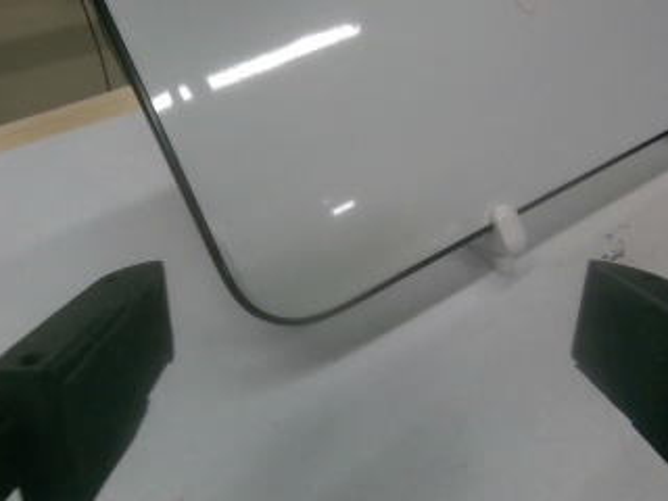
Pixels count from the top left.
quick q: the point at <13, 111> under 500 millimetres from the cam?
no
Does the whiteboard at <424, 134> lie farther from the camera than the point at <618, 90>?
no
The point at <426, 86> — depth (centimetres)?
Maybe 19.2 centimetres.
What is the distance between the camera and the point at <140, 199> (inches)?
Maybe 10.8 inches.
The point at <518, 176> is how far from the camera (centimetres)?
About 21.1 centimetres.
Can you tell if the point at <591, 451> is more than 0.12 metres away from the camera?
yes
